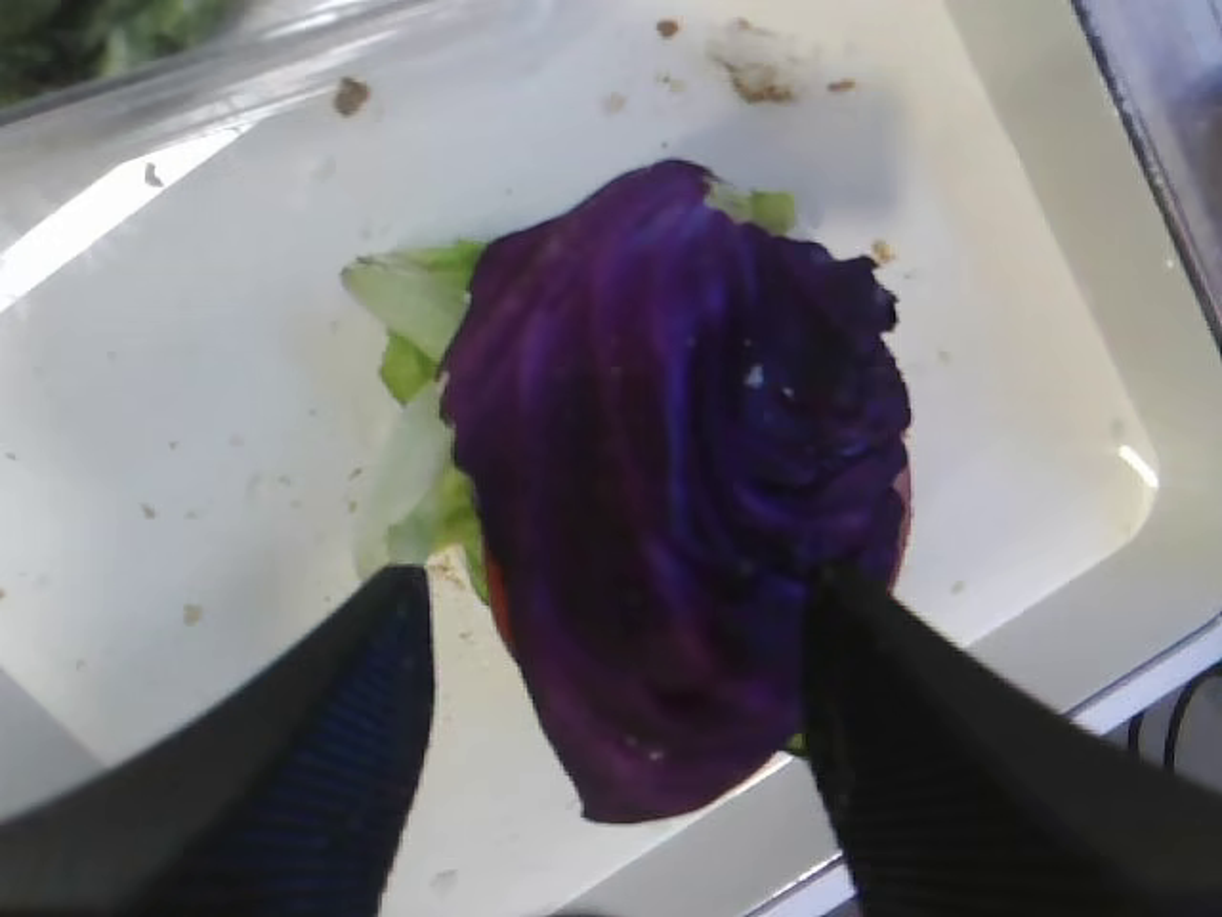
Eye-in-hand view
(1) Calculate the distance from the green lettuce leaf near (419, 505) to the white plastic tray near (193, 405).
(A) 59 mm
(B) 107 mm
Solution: (A) 59 mm
